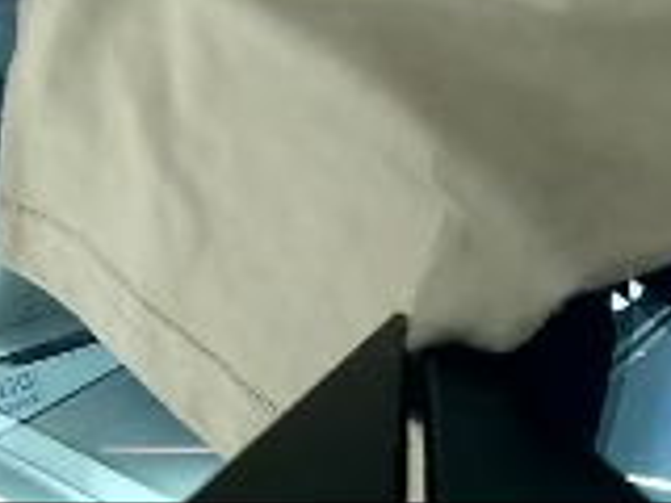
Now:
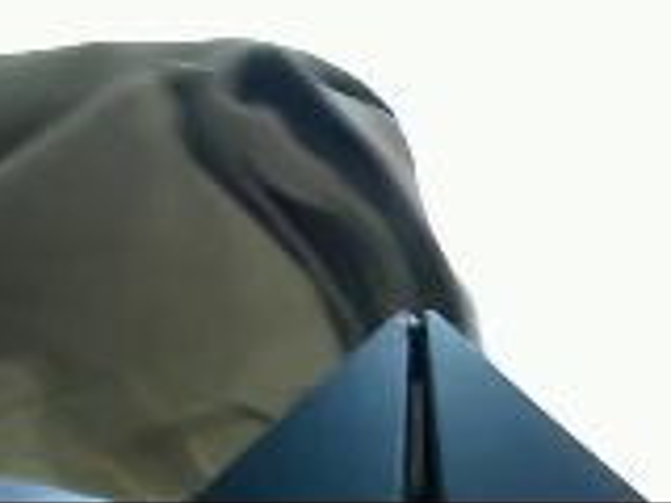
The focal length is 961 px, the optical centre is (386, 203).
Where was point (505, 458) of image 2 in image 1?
on the gripper
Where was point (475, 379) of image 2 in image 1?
on the gripper
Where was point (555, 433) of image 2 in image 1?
on the gripper
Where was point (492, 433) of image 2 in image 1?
on the gripper
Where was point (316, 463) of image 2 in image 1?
on the gripper
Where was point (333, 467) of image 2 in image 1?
on the gripper
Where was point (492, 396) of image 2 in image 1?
on the gripper
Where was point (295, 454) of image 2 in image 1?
on the gripper
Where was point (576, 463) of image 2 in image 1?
on the gripper
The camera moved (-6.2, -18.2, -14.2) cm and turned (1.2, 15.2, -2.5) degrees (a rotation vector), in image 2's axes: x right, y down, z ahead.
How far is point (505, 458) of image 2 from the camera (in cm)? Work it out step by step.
Same point in image 1: it moves with the camera, so can't triangulate
Estimated depth ≈ 11.2 cm
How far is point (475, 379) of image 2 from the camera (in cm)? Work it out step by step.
Same point in image 1: it moves with the camera, so can't triangulate
Estimated depth ≈ 13.6 cm
